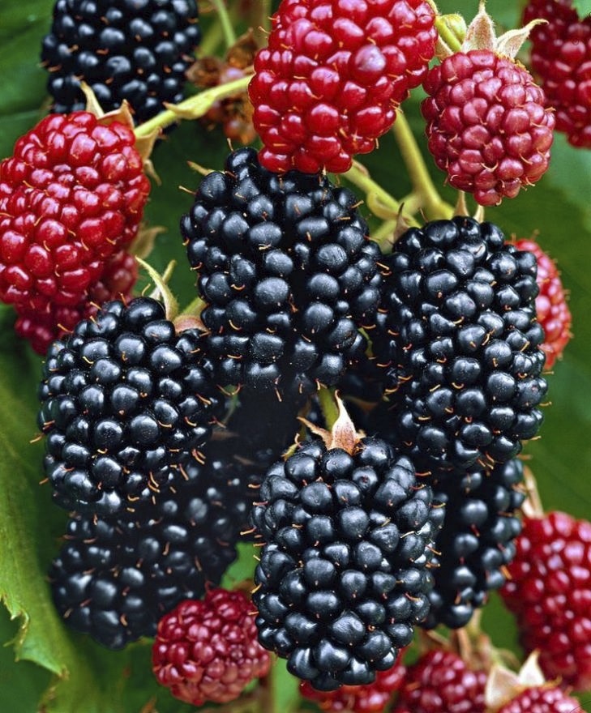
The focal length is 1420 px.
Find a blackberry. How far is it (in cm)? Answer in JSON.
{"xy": [461, 346], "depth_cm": 17.0}
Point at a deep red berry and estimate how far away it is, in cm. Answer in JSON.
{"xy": [486, 124], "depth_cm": 16.9}
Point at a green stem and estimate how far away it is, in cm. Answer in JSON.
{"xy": [192, 106], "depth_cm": 18.9}
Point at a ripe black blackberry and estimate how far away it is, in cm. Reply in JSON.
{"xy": [343, 560], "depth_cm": 16.2}
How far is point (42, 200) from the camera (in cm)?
18.0
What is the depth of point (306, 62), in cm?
16.3
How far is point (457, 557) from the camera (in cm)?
18.9
